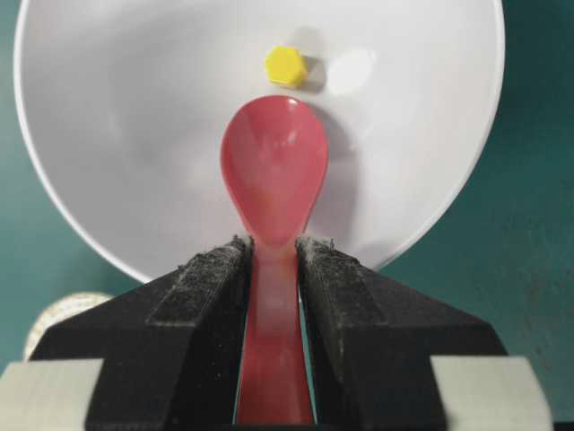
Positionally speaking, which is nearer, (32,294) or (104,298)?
(104,298)

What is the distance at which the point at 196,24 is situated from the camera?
0.226m

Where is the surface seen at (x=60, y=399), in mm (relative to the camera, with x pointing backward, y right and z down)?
(-72, -28, 22)

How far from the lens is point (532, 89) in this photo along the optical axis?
222 millimetres

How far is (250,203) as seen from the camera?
0.599ft

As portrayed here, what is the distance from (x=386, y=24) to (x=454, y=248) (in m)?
0.091

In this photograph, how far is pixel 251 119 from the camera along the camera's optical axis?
0.654 ft

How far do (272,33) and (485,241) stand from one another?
0.385 ft

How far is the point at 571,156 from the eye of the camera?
0.222 m

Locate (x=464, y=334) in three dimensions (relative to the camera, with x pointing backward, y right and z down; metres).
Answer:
(-0.084, 0.026, 0.016)

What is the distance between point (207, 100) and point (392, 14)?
0.077 m

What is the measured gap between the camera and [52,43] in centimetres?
19.2

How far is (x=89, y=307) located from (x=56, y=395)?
0.563 ft

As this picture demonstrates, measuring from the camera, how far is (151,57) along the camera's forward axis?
22.0cm

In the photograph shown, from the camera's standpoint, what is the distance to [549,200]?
22.5cm

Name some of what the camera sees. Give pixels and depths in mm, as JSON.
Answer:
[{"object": "bowl", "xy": [108, 134], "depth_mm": 208}, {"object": "spoon", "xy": [273, 184], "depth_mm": 187}, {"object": "yellow hexagonal prism block", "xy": [284, 65], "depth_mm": 218}]

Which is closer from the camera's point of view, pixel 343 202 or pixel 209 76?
pixel 343 202

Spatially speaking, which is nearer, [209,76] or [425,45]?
[425,45]
